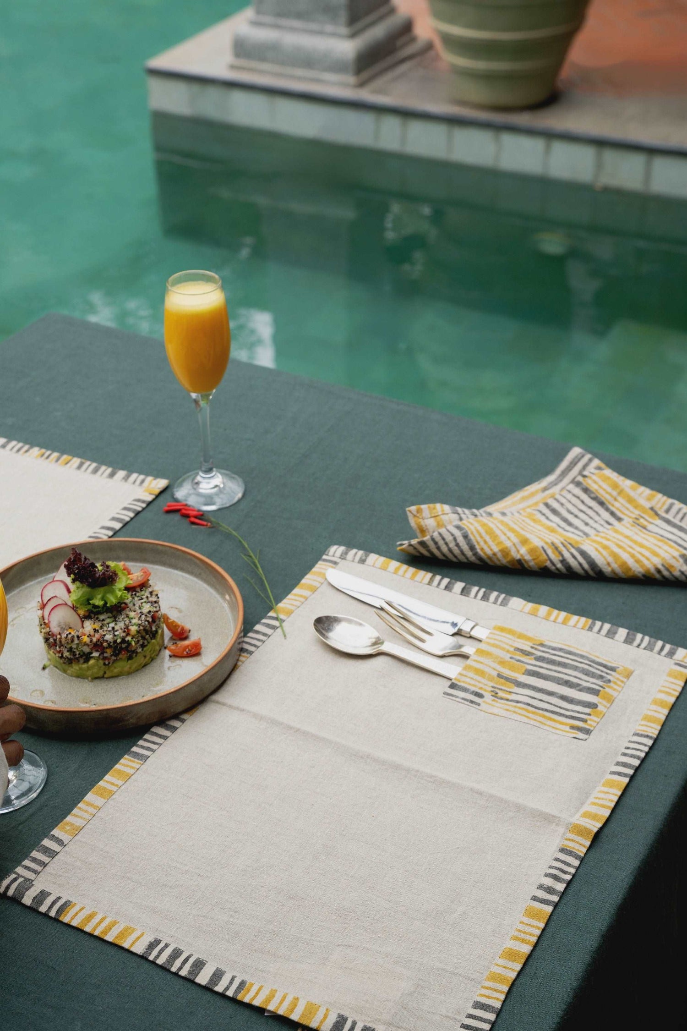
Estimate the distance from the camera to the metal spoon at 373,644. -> Somewhere near 4.0 ft.
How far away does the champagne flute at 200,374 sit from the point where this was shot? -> Looks like 4.6 ft.
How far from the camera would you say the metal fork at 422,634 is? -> Maybe 4.1 ft.
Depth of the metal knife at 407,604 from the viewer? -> I'd say 4.2 ft.
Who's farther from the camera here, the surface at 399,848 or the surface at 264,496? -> The surface at 264,496.
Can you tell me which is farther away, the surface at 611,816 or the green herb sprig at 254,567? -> That's the green herb sprig at 254,567.
